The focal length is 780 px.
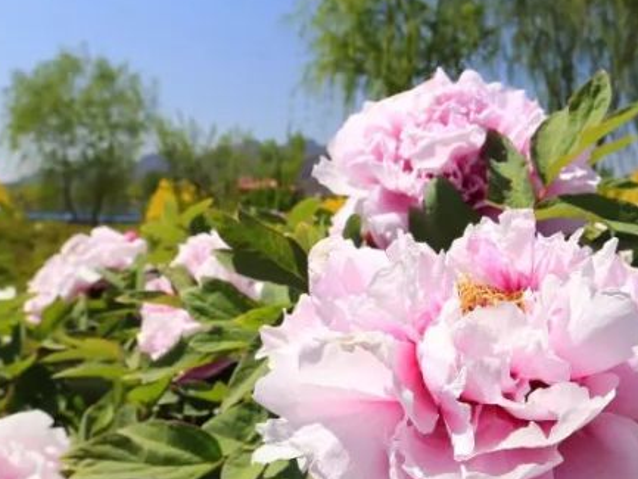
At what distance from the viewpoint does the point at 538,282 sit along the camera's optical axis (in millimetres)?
509

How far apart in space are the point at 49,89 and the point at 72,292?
35458mm

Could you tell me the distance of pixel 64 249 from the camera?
57.0 inches

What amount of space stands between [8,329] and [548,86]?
19.4 metres

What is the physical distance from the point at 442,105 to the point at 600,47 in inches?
779

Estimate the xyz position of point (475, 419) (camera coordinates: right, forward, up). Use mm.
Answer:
(90, 440, -104)

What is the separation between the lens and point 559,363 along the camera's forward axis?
422mm

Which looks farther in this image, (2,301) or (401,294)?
(2,301)

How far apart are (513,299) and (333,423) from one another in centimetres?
15

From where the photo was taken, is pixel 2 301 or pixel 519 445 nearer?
pixel 519 445

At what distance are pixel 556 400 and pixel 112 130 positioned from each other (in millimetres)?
35510

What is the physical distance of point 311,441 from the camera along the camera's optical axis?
0.43m

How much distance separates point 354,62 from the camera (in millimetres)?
18428

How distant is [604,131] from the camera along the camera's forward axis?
0.73 metres

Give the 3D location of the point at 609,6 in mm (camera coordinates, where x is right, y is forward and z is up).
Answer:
(7132, 18462, 5754)

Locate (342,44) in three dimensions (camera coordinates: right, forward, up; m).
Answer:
(0.63, 18.54, 4.53)

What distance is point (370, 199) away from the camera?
744 mm

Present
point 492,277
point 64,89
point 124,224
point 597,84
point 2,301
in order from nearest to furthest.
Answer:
point 492,277
point 597,84
point 2,301
point 124,224
point 64,89

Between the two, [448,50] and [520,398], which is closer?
[520,398]

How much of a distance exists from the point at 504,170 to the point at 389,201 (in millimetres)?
112

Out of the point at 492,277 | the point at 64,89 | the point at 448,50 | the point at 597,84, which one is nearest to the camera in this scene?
the point at 492,277

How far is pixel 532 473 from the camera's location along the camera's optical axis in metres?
0.39

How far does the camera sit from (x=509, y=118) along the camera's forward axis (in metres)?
0.79
